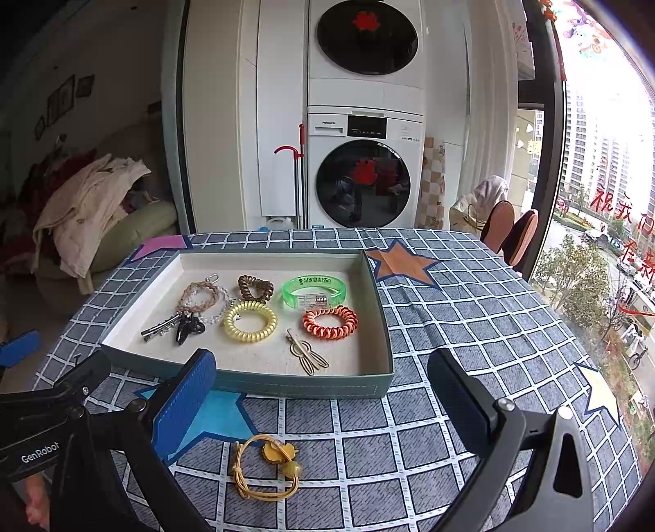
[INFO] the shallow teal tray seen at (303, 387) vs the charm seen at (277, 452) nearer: the charm
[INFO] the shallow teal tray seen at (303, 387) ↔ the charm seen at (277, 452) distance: 5.7 centimeters
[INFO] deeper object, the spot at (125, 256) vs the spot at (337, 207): the spot at (337, 207)
